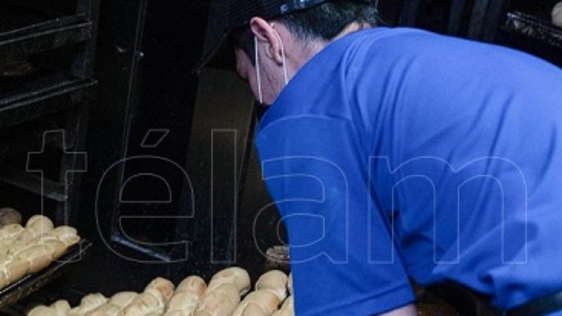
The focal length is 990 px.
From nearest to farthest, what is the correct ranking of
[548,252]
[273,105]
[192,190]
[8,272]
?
1. [548,252]
2. [273,105]
3. [8,272]
4. [192,190]

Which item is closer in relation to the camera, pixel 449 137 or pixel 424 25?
pixel 449 137

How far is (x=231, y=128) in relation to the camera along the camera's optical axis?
4179 mm

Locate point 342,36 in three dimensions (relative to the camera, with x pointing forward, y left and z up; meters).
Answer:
(2.37, -0.15, 0.29)

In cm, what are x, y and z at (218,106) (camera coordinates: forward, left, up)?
(419, 27, 22)

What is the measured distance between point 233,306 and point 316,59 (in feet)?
5.13

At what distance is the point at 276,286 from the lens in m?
3.72

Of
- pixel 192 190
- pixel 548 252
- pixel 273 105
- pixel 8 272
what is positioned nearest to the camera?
pixel 548 252

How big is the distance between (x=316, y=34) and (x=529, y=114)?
580mm

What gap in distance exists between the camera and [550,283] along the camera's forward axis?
1.90m

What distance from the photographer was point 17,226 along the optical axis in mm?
3818

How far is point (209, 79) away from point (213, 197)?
52 centimetres

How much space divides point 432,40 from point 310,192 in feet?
1.51

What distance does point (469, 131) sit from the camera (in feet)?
6.67

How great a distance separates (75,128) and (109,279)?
1.03 m

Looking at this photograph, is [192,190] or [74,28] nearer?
[74,28]

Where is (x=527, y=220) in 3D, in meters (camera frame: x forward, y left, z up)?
(1.93, -0.48, -0.12)

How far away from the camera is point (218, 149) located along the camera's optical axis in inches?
167

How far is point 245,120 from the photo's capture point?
4.15m

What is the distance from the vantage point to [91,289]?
4.61m

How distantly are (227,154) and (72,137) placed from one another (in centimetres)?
73

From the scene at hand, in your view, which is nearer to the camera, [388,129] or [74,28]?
[388,129]

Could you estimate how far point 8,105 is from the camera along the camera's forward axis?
10.7 ft
